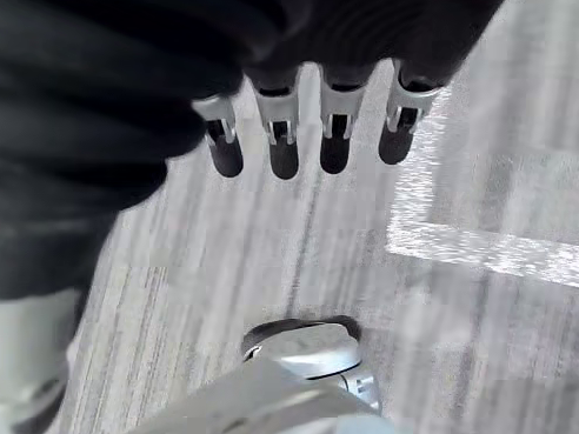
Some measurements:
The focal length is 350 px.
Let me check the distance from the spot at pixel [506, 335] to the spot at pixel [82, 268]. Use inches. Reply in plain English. A string stretched from the spot at pixel [506, 335] to the spot at pixel [82, 268] would measure 22.7 in.
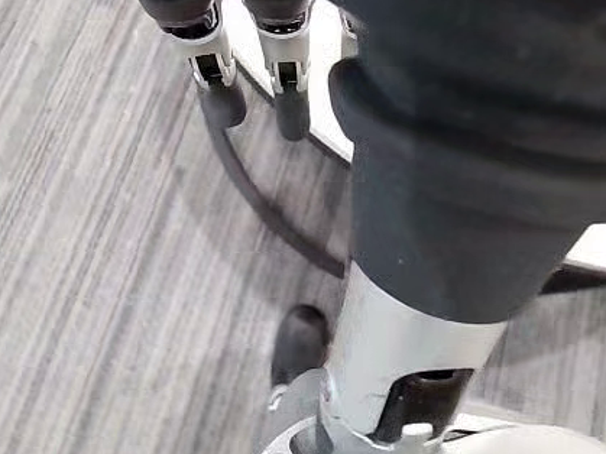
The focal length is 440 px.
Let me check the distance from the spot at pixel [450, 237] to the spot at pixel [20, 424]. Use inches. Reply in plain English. A string stretched from the spot at pixel [450, 237] to the spot at pixel [20, 424] would measure 23.9 in.
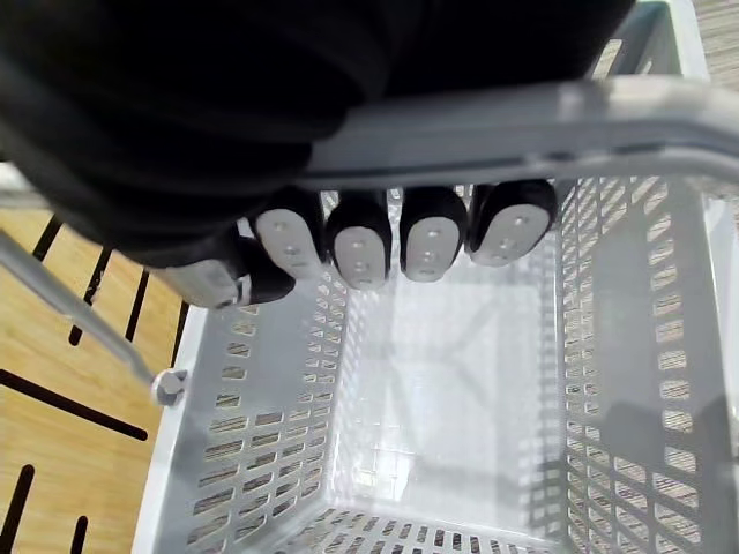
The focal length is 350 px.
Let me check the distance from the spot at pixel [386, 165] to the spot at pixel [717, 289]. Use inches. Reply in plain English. A string stretched from the spot at pixel [386, 165] to the spot at pixel [717, 289] would measure 5.7 in.
